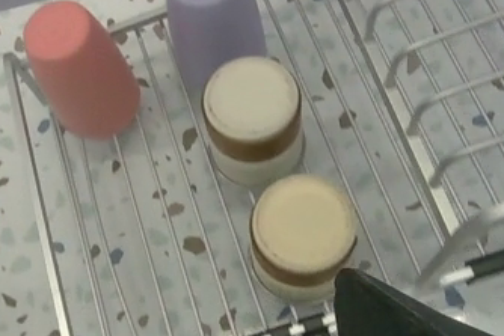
- Please state whether the coral cup is down or up from the dish rack at (x=142, y=250) in the image frame.
= up
- In terms of width, is the coral cup larger than 0.12 m? (yes/no)
= no
- If the camera stays put, does the coral cup need to go right or left to end up horizontally centred?
= right
